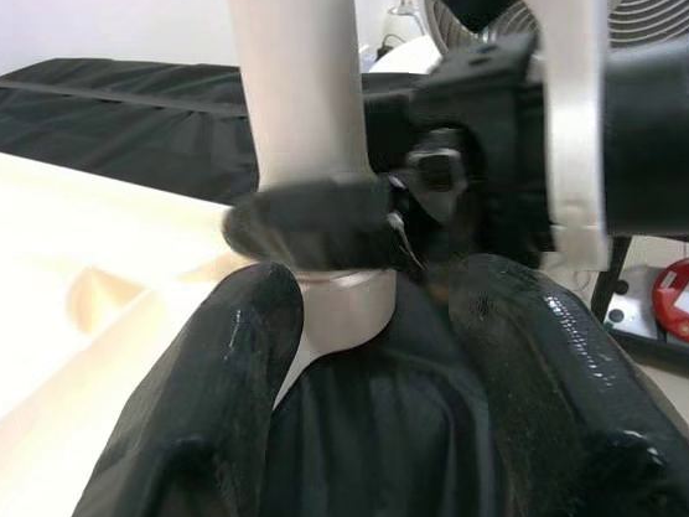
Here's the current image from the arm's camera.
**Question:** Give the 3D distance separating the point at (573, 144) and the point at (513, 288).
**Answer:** 1.7 in

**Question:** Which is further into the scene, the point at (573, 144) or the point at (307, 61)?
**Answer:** the point at (307, 61)

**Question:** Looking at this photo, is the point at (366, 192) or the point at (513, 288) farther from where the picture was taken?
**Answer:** the point at (366, 192)

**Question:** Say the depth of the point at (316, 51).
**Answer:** 5.6 in

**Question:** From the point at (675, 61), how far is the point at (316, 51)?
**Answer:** 3.4 in

